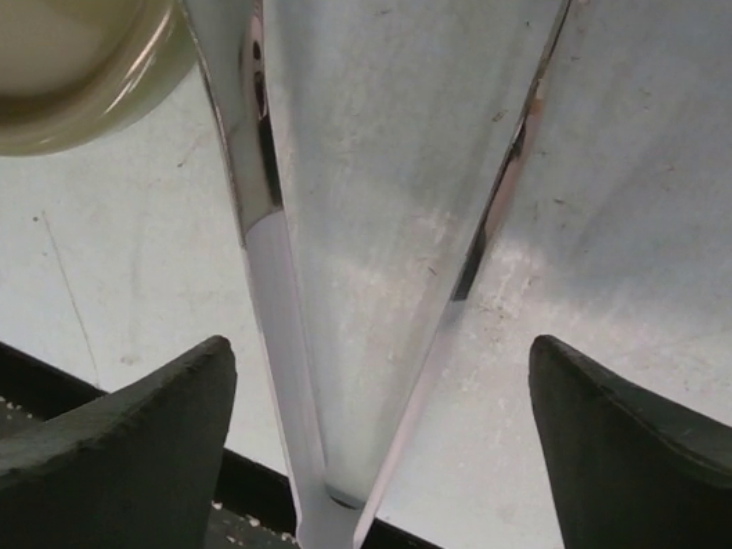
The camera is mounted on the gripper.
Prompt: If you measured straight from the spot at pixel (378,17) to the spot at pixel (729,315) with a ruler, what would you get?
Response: 11.3 cm

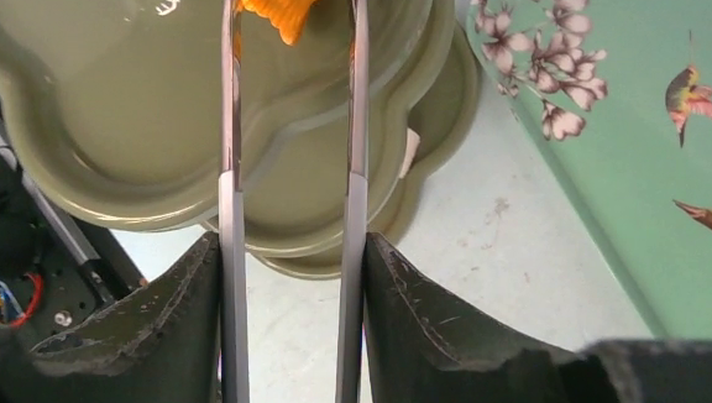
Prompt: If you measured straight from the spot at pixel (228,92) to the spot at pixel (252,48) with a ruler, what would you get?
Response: 6.1 cm

